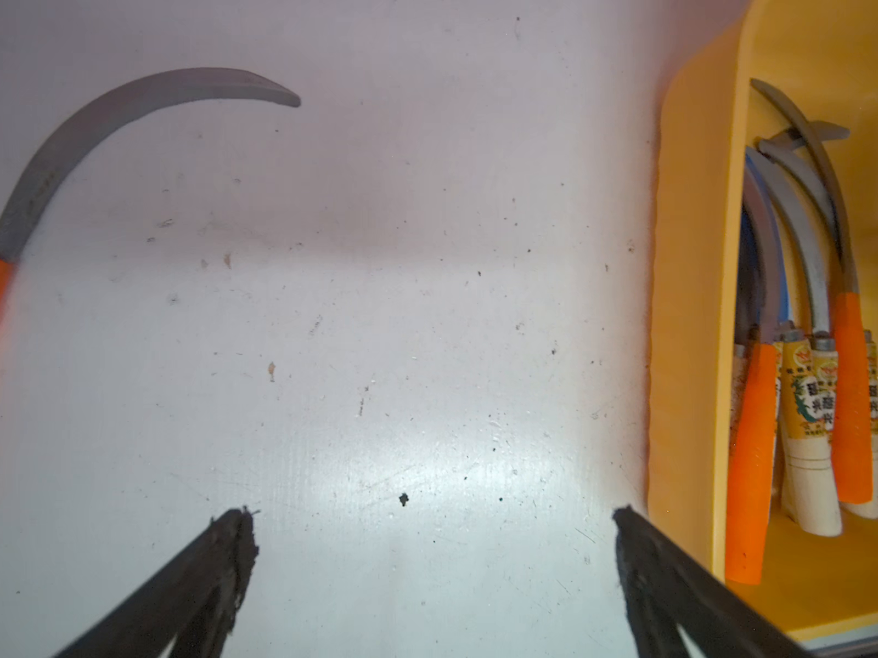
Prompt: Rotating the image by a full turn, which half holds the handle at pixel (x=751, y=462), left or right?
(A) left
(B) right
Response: B

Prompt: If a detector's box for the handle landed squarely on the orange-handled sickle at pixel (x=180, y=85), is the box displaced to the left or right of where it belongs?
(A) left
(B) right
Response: A

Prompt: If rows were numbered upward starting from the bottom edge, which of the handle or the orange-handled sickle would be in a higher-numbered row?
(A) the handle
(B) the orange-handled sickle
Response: B

